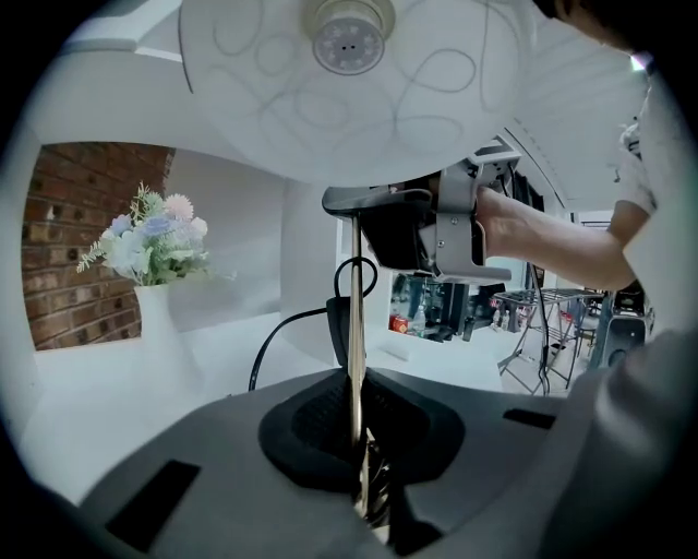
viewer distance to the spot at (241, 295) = 64 centimetres
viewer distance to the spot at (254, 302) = 67 centimetres
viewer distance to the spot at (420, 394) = 6 centimetres
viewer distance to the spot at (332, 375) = 9 centimetres
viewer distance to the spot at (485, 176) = 10 centimetres
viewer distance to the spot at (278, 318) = 47 centimetres
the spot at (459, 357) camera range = 38 centimetres
